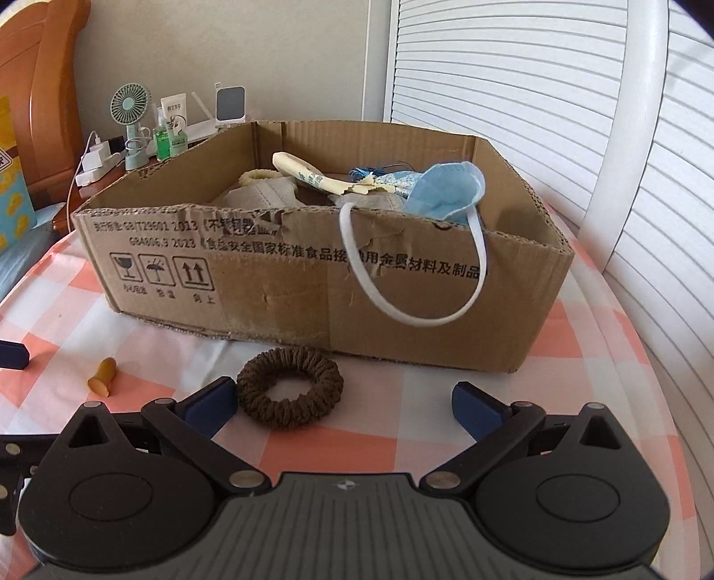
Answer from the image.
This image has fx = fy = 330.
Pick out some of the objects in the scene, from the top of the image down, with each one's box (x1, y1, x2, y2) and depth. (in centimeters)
1. white electronic device: [216, 83, 246, 127], 58.5 cm
2. green handheld fan: [110, 83, 151, 170], 53.7 cm
3. white tube: [161, 93, 187, 134], 52.2 cm
4. green bottle: [154, 108, 171, 162], 59.9 cm
5. cardboard box: [73, 121, 573, 372], 14.4 cm
6. white power strip: [75, 150, 126, 199], 56.2 cm
7. blue face mask: [403, 162, 485, 224], 11.2 cm
8. brown hair tie: [237, 347, 343, 430], 15.1 cm
9. small orange-brown object: [87, 357, 116, 397], 13.8 cm

